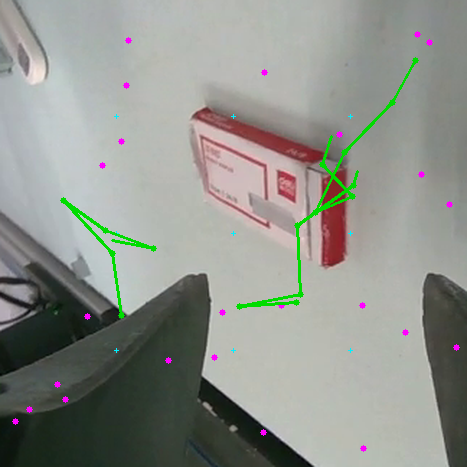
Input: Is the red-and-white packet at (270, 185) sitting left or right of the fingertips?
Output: Left.
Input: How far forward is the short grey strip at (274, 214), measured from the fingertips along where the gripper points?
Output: Roughly 1.9 inches.
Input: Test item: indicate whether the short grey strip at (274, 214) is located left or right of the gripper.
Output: Left.
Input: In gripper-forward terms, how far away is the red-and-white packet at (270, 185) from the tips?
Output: Roughly 2.1 inches.
